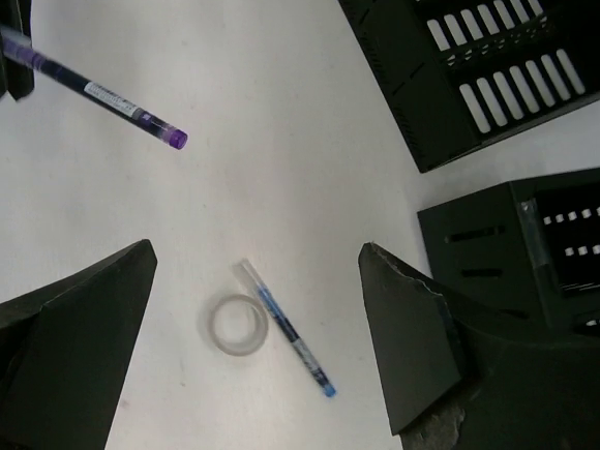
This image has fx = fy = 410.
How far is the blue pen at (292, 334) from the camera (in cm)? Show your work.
Actual span ≈ 14.1 cm
Opposite edges: (240, 263), (335, 393)
Apparent span = √((335 − 240)² + (393 − 263)²) = 161 px
Depth = focal length × actual span / apparent span = 410 × 14.1 / 161 = 35.9 cm
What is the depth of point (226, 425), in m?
0.339
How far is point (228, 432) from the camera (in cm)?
33.8
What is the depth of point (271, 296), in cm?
36.5
